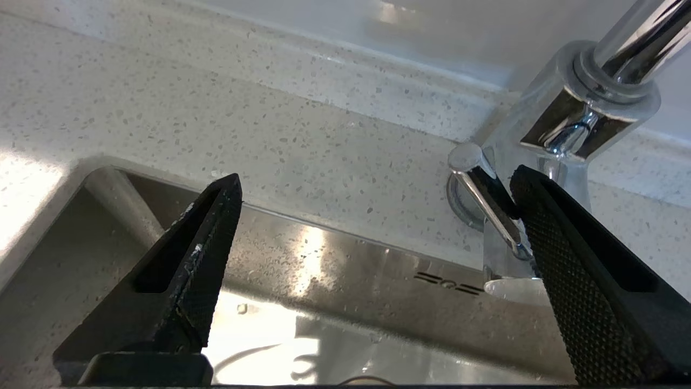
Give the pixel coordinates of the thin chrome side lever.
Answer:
[488, 202]

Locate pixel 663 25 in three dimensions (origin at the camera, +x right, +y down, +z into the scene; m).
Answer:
(0.133, -0.073, 0.148)

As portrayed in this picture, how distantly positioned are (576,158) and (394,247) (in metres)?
0.12

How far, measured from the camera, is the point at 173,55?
0.29m

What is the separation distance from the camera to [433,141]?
294 millimetres

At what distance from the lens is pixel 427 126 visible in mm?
293

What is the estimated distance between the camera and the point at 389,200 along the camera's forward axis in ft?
0.87

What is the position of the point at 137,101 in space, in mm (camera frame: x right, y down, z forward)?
(-159, -74, 267)

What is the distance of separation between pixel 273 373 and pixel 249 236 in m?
0.18

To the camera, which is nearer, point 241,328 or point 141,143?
point 141,143

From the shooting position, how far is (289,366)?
0.38m

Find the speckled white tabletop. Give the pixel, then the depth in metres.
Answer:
(269, 129), 0.278 metres

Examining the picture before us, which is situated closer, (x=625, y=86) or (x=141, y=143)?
(x=625, y=86)

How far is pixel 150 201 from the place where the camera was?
264 mm

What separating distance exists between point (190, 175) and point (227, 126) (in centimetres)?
4.9

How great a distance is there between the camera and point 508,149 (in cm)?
22.3

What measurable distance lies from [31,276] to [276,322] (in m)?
0.24

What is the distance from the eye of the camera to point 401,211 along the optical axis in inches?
10.36

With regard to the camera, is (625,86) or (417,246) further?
(417,246)
